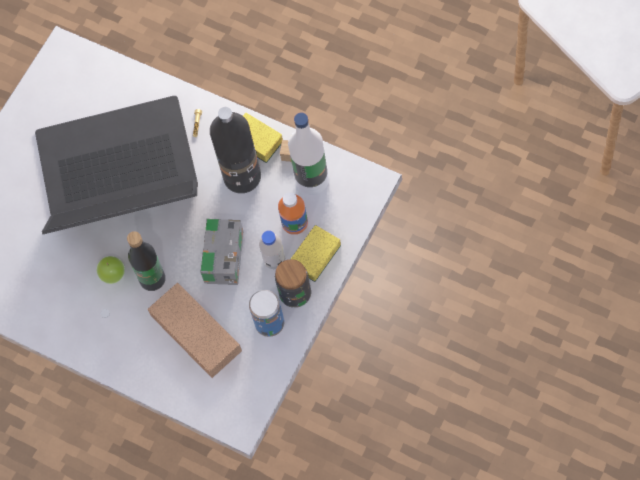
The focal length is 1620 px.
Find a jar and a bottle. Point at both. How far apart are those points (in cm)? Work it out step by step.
Jar: at (293, 283), depth ≈ 347.1 cm
Bottle: at (292, 213), depth ≈ 355.7 cm
Offset across the image ≈ 15.1 cm
Depth offset = 355.7 − 347.1 = 8.6 cm
Distance = √(offset across the image² + depth offset²) = √(15.1² + 8.6²) = 17.4 cm
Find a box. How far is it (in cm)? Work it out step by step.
Position in the image: (195, 330)
Edges: (161, 296), (227, 363)
Size in the image = √((227 − 161)² + (363 − 296)²) = 94 px
Actual size ≈ 21.2 cm
Distance = focal length × actual size ÷ size in the image = 1620 × 21.2 ÷ 94 = 365.4 cm
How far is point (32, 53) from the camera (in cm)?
493.1
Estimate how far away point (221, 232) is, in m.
3.589
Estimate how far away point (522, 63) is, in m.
4.648
